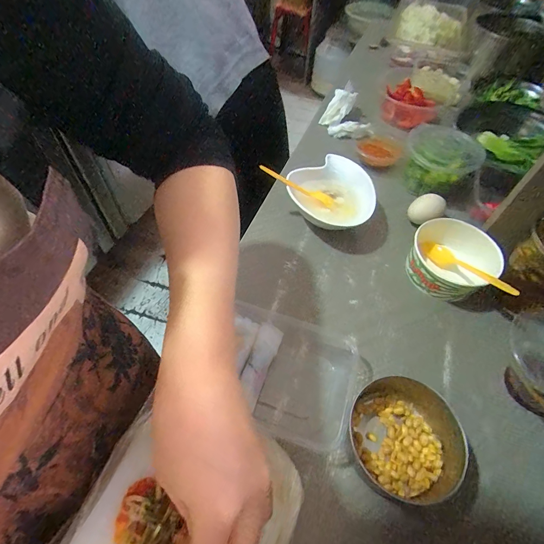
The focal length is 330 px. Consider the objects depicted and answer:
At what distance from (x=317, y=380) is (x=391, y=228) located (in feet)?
0.837

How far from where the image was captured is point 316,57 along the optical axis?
6.046 ft

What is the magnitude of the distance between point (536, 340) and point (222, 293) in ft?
1.204

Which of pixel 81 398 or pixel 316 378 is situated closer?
pixel 81 398

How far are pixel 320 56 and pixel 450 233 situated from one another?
177.4 cm

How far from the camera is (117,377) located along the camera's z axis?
14.14 inches

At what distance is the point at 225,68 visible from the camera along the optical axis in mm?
667

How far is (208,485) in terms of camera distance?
17.2 centimetres

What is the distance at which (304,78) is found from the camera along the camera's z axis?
2.053 m

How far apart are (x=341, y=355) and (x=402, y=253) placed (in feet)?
0.575

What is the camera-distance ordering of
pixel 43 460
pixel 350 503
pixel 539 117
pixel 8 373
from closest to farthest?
1. pixel 8 373
2. pixel 43 460
3. pixel 350 503
4. pixel 539 117

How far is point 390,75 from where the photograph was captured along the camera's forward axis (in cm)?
77.8

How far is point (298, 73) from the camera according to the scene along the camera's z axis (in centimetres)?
222.4

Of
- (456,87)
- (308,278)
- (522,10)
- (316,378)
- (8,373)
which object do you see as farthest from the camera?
(456,87)

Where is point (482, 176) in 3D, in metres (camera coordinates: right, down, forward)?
(0.314, -0.143, 0.488)

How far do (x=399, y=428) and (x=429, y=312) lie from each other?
153 mm

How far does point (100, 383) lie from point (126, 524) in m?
0.137

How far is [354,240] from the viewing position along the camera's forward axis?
47.7 cm

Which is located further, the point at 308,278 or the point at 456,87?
the point at 456,87

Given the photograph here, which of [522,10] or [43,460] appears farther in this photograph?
[522,10]

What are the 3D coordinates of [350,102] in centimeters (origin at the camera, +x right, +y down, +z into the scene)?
(14.4, -30.8, 59.8)

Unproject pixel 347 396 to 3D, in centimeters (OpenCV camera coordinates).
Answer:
(8.0, 13.3, 35.0)

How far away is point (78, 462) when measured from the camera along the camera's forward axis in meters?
0.305
